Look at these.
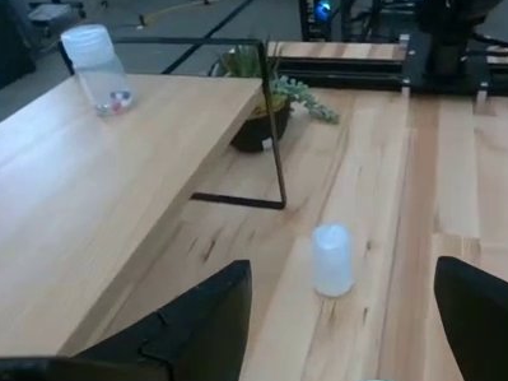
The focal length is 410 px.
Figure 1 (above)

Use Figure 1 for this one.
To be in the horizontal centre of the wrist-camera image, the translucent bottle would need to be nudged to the left.
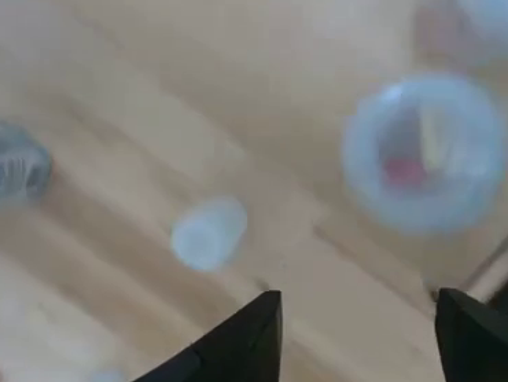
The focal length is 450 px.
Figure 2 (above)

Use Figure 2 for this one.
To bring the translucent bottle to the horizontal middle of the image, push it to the left.
